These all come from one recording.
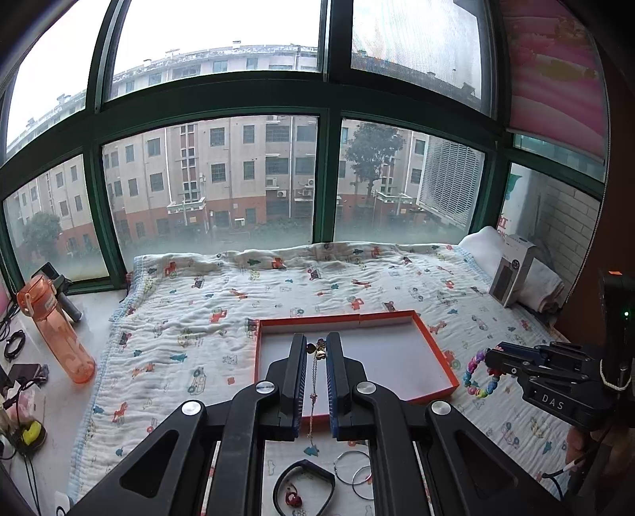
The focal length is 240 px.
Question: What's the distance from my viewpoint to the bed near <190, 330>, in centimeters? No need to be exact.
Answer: Approximately 41 centimeters.

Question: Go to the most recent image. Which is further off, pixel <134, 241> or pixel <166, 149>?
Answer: Pixel <134, 241>.

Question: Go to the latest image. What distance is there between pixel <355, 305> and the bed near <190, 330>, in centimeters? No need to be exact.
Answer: Approximately 34 centimeters.

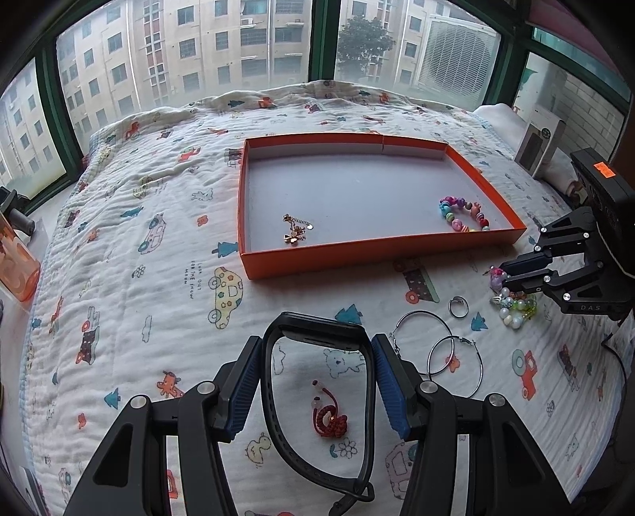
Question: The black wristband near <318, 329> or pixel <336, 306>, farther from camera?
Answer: Pixel <336, 306>.

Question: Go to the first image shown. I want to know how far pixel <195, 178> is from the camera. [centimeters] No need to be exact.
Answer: Approximately 50 centimeters.

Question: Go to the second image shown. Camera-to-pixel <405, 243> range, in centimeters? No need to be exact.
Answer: Approximately 18 centimeters.

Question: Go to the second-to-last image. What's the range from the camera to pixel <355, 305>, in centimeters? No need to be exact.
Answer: Approximately 51 centimeters.

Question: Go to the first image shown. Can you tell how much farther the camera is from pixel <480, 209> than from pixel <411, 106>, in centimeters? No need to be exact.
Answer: Approximately 26 centimeters.

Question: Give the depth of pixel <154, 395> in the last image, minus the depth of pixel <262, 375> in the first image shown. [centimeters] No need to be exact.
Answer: -23 centimeters.

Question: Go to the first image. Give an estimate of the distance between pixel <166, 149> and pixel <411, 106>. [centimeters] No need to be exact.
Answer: Approximately 62 centimeters.

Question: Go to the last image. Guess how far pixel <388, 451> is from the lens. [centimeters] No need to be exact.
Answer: Approximately 11 centimeters.

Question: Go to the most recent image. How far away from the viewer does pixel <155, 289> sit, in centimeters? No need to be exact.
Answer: Approximately 17 centimeters.

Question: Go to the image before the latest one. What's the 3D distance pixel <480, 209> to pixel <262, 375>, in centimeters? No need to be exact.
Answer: Approximately 89 centimeters.

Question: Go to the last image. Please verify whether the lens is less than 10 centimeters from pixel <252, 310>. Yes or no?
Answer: No.

